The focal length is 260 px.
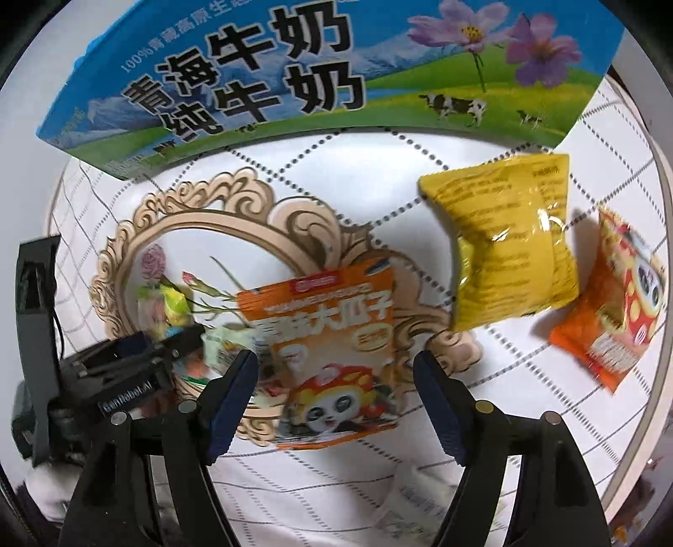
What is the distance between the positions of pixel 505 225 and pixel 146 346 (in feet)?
0.877

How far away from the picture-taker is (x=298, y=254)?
0.459 feet

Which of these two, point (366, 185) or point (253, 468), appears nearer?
point (366, 185)

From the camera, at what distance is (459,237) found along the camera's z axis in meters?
0.114

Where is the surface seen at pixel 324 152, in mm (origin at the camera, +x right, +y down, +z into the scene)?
(-5, -73, 129)

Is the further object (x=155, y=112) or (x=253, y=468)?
(x=253, y=468)

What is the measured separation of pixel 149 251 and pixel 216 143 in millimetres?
109

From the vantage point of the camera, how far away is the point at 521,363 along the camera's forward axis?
11.5 cm

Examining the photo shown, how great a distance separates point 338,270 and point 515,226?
91mm

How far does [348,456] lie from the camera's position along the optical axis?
154 mm

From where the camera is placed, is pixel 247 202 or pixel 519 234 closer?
pixel 519 234

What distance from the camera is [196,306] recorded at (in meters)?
0.165

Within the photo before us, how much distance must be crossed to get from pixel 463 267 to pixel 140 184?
0.835ft

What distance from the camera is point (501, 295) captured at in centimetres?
10.0

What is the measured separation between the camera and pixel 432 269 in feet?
0.402

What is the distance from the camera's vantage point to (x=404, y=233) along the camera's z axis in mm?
125

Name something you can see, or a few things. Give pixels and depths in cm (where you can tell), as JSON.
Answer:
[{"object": "retail milk carton", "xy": [294, 72], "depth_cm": 7.2}, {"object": "round table", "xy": [656, 236]}]

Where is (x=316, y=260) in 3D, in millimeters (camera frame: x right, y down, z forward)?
(-10, -14, 138)
